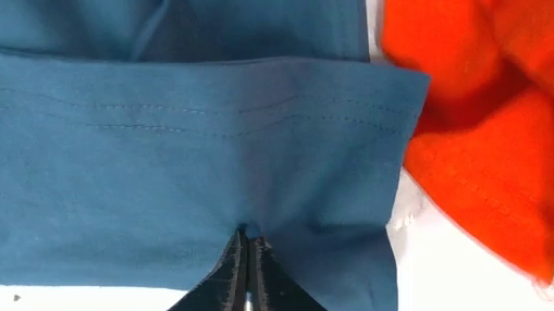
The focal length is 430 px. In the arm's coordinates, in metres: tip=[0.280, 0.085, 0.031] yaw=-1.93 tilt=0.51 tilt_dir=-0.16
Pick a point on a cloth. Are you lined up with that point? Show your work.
Cloth: pixel (504, 29)
Going straight down, the gripper lands at: (250, 238)
Error right in the image ≈ 0.067 m
Error up in the image ≈ 0.071 m
Image right, in the arm's axes = (cos(yaw), sin(yaw)) = (cos(-1.93), sin(-1.93)) = (-0.352, -0.936)
Image up, in the arm's axes = (-sin(yaw), cos(yaw)) = (0.936, -0.352)
Move = error right × image right + error up × image up = 0.067 × (-0.352, -0.936) + 0.071 × (0.936, -0.352) = (0.043, -0.088) m
Goal = tip + move = (0.280, 0.085) + (0.043, -0.088) = (0.323, -0.003) m
Distance to move = √(0.043² + (-0.088)²) = 0.098 m
Lined up (within 0.02 m)? 0.098 ≥ 0.02, so no
